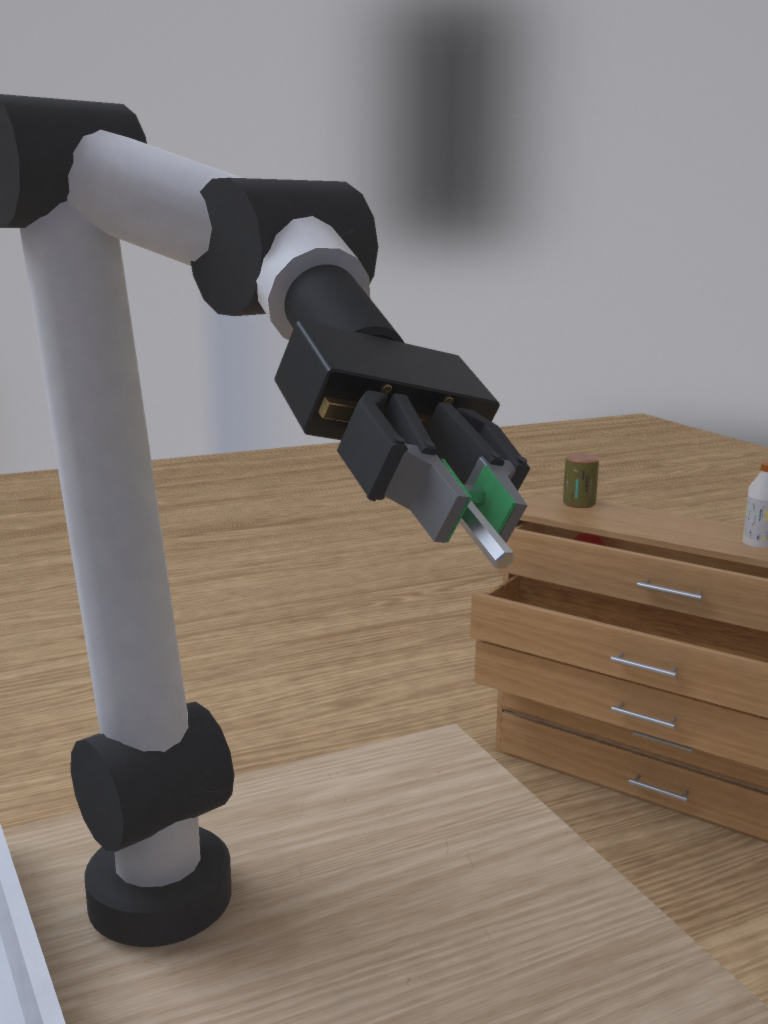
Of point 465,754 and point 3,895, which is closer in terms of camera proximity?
point 3,895

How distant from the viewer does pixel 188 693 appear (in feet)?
8.655

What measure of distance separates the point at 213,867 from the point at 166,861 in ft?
0.128

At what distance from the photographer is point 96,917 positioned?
2.265 ft

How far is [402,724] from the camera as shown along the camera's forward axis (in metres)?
2.488

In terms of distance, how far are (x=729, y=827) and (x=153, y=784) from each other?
1723mm

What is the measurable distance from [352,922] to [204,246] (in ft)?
1.546

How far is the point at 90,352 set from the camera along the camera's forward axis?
2.050ft

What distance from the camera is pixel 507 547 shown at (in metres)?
0.391

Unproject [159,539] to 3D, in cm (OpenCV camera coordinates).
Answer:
(-15.0, 1.8, 66.8)

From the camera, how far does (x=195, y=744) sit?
68.5 centimetres

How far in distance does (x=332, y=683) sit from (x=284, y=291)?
7.337 feet

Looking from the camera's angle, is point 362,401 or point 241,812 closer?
point 362,401

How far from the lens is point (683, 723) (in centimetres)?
190.7

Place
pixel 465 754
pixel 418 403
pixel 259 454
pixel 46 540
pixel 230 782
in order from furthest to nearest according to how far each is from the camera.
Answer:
pixel 259 454 > pixel 46 540 > pixel 465 754 > pixel 230 782 > pixel 418 403

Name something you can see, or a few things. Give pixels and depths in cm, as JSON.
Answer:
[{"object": "hex key", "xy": [485, 531], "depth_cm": 39.6}]

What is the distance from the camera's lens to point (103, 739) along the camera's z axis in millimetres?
669

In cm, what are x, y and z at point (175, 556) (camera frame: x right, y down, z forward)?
(-76.7, 16.4, 367.9)
